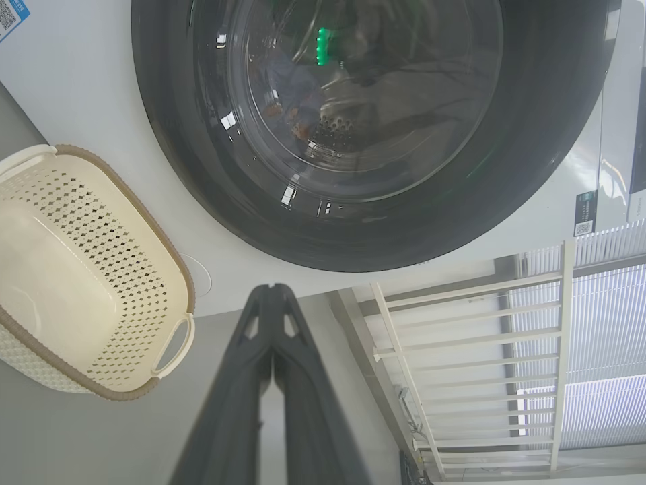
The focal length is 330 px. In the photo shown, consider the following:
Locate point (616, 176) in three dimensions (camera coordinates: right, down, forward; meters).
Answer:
(0.329, -0.075, 0.397)

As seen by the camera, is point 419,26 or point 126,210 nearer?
point 419,26

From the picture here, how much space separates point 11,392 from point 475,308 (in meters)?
1.78

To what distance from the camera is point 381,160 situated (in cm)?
42.3

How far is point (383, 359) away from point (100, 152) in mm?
1905

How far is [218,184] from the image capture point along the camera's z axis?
387 mm

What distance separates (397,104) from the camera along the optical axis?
39.3 cm

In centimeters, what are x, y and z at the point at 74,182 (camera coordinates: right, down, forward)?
(-32.3, -7.8, 38.5)

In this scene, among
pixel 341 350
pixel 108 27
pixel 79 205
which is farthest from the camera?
pixel 341 350

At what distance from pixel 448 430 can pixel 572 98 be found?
249.4 centimetres

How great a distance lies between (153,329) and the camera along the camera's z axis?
1.475 ft

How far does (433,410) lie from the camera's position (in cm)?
221.6

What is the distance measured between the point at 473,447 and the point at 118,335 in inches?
103.16

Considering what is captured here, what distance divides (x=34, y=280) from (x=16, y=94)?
0.25m

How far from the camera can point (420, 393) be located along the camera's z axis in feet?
7.00

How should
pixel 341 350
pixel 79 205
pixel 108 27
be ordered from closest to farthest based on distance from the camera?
pixel 108 27, pixel 79 205, pixel 341 350

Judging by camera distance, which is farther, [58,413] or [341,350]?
[341,350]

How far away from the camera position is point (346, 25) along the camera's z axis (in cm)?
35.4

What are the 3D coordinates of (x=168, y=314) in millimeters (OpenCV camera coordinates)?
(-228, 108, 465)

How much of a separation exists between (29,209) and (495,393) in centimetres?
230.7

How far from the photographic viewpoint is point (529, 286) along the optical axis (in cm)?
159.3

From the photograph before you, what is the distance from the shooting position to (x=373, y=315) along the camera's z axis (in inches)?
75.69
